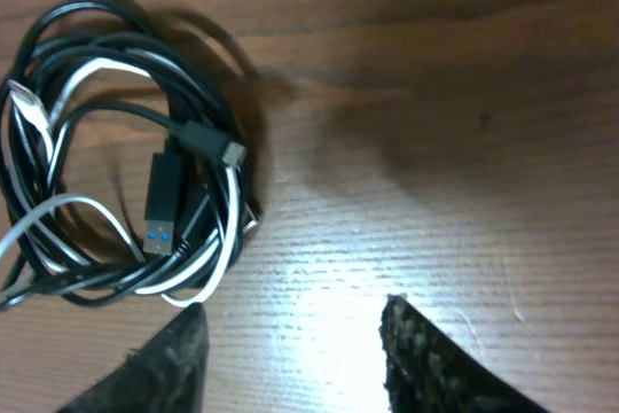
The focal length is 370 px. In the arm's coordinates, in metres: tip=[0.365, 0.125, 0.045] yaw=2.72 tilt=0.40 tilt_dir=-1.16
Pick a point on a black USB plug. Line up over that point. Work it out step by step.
Black USB plug: at (166, 172)
Where the gripper would land: (328, 271)
Gap right in the image ≈ -0.061 m
Gap up in the image ≈ 0.038 m
Image right, in the arm's axes = (cos(yaw), sin(yaw)) = (cos(2.72), sin(2.72)) = (-0.912, 0.409)
Image up, in the arm's axes = (-sin(yaw), cos(yaw)) = (-0.409, -0.912)
Move = gap right × image right + gap up × image up = -0.061 × (-0.912, 0.409) + 0.038 × (-0.409, -0.912) = (0.040, -0.060) m
Goal = tip + move = (0.365, 0.125) + (0.040, -0.060) = (0.405, 0.065) m
Distance to move = √(0.040² + (-0.060)²) = 0.072 m
Lined up to begin with (within 0.02 m)? 0.072 ≥ 0.02, so no
